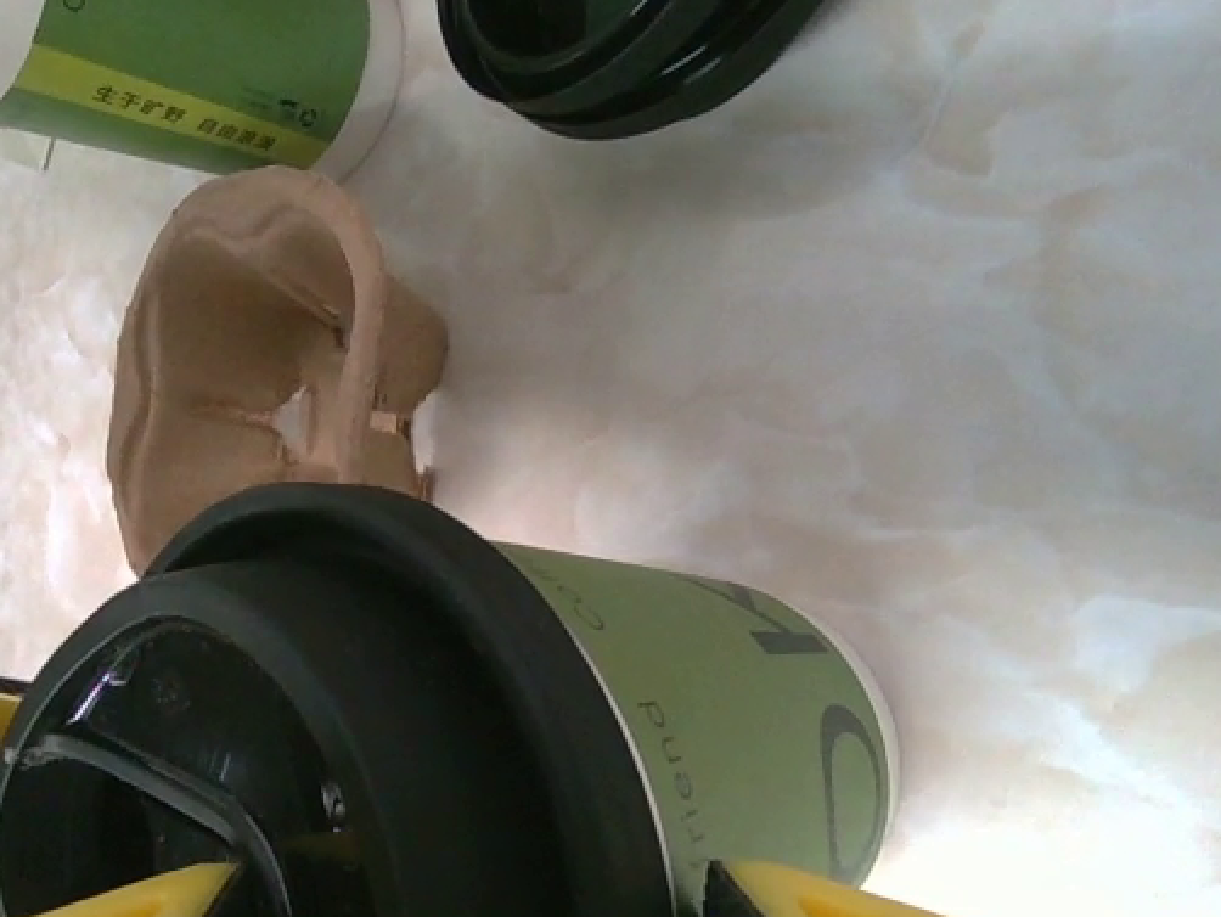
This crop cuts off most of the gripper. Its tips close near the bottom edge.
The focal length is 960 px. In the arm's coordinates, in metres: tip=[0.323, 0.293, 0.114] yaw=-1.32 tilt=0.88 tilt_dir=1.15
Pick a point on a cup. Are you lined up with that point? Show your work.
Cup: at (733, 699)
Spot straight below the gripper: (483, 911)
Error right in the image: about 0.009 m
Error up in the image: about 0.019 m
Image right, in the arm's axes = (cos(yaw), sin(yaw)) = (cos(-1.32), sin(-1.32)) = (0.248, -0.969)
Image up, in the arm's axes = (-sin(yaw), cos(yaw)) = (0.969, 0.248)
Move = error right * image right + error up * image up = 0.009 * (0.248, -0.969) + 0.019 * (0.969, 0.248) = (0.021, -0.004) m
New position = tip + move = (0.323, 0.293) + (0.021, -0.004) = (0.344, 0.289) m
Distance to move = sqrt(0.021^2 + (-0.004)^2) = 0.021 m
Lined up (within 0.02 m)? 0.021 >= 0.02, so no
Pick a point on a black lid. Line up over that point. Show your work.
Black lid: at (380, 760)
Spot straight below the gripper: (483, 911)
Error right in the image: about 0.006 m (measured parallel to the ground, though from here the point appears left of the landing spot)
Error up in the image: about 0.018 m
Image right, in the arm's axes = (cos(yaw), sin(yaw)) = (cos(-1.32), sin(-1.32)) = (0.248, -0.969)
Image up, in the arm's axes = (-sin(yaw), cos(yaw)) = (0.969, 0.248)
Move = error right * image right + error up * image up = 0.006 * (0.248, -0.969) + 0.018 * (0.969, 0.248) = (0.019, -0.001) m
New position = tip + move = (0.323, 0.293) + (0.019, -0.001) = (0.342, 0.292) m
Distance to move = sqrt(0.019^2 + (-0.001)^2) = 0.019 m
Already lined up (within 0.02 m)? 0.019 < 0.02, so yes
